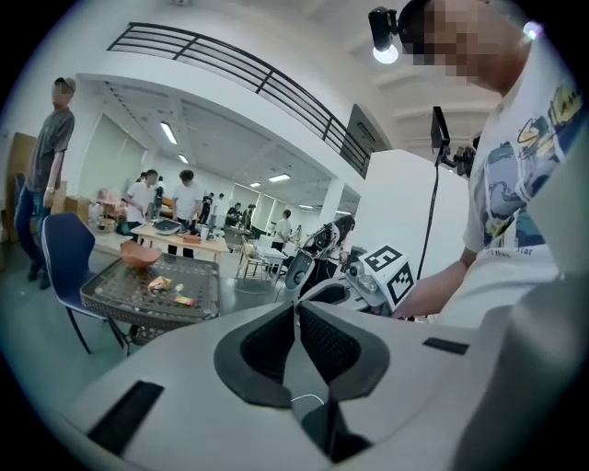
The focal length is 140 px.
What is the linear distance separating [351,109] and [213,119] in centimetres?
347.0

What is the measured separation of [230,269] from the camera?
283.9 centimetres

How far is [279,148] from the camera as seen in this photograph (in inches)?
111.42

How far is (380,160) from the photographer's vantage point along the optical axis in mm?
3099

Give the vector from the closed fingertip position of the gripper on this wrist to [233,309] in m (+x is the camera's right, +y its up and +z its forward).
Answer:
(-0.774, -0.873, 1.384)

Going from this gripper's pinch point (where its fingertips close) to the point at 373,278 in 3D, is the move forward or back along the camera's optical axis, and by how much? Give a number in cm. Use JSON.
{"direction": "forward", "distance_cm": 8.1}

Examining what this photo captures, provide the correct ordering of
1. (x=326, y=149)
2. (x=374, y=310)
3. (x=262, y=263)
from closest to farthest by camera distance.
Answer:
(x=374, y=310) → (x=262, y=263) → (x=326, y=149)

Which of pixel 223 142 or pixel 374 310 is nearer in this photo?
pixel 374 310

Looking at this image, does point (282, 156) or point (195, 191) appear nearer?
point (195, 191)

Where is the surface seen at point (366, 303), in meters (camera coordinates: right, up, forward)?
(0.105, -0.103, 0.182)

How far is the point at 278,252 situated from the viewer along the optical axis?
2783mm

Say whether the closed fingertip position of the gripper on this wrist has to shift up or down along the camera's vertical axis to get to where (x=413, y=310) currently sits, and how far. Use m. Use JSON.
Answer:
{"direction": "down", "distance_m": 0.102}

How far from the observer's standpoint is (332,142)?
277.1 cm

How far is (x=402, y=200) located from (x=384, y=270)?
3396mm

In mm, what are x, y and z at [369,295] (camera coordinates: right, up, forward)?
(111, -94, 186)

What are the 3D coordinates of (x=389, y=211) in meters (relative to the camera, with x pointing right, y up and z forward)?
(2.137, 0.523, 2.810)

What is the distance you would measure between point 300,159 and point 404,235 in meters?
2.912

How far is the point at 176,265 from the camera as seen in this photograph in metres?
0.731

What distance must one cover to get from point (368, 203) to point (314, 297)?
141.68 inches

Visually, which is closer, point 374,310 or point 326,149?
point 374,310

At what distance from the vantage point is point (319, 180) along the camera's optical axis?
4.080m

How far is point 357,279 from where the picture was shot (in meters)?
0.217

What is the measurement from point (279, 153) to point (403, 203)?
10.098 feet

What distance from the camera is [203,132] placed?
8.491 feet

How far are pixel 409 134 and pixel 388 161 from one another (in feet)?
10.894

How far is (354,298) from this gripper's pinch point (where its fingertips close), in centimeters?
12.9

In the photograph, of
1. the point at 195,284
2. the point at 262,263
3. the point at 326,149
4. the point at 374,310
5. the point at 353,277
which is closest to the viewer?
the point at 374,310
